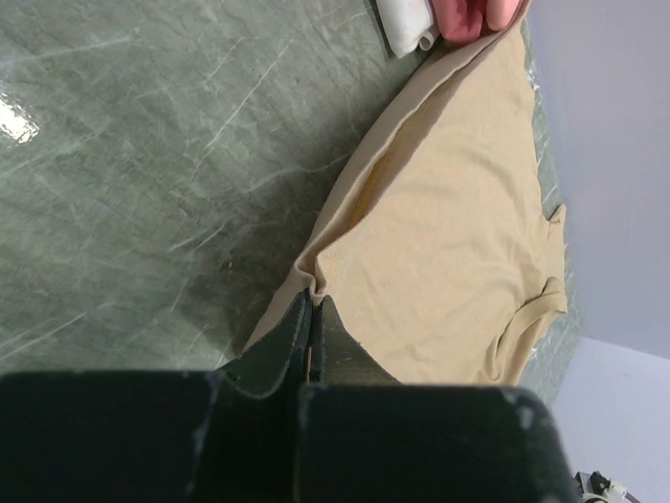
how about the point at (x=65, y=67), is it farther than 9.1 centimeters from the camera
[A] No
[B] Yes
B
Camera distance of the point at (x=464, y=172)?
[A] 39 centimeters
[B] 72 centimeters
A
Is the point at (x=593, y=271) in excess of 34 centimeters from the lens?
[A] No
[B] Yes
B
